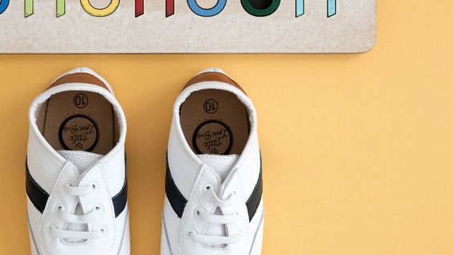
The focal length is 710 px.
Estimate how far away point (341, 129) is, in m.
0.52
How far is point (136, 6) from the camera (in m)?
0.51
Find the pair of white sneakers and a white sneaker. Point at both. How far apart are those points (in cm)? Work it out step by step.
Pair of white sneakers: pixel (103, 206), depth ≈ 47.7 cm
White sneaker: pixel (213, 197), depth ≈ 46.8 cm
Gap in the image plane ≈ 7.4 cm
Depth gap = 47.7 - 46.8 = 0.9 cm
Straight-line distance = sqrt(gap in the image plane^2 + depth gap^2) = sqrt(7.4^2 + 0.9^2) = 7.5 cm
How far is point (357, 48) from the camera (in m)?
0.51
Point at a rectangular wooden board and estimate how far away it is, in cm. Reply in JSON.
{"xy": [157, 7], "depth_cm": 50.5}
